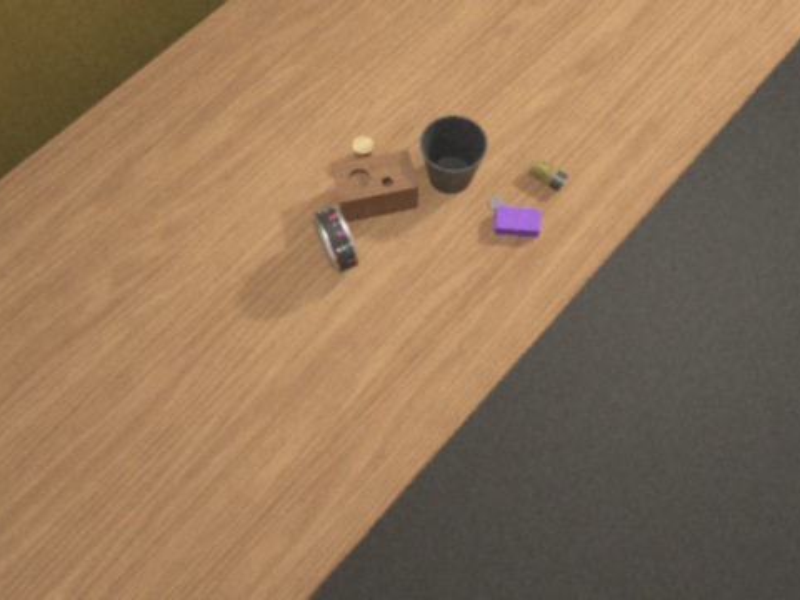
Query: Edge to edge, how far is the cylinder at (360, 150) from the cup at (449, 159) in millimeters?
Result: 76
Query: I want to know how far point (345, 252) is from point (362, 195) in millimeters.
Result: 90
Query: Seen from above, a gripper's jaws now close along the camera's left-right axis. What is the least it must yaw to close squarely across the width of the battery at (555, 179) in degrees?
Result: 49
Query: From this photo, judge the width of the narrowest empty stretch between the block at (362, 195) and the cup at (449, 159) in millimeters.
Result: 16
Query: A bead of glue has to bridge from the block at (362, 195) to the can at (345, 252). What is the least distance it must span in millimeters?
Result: 8
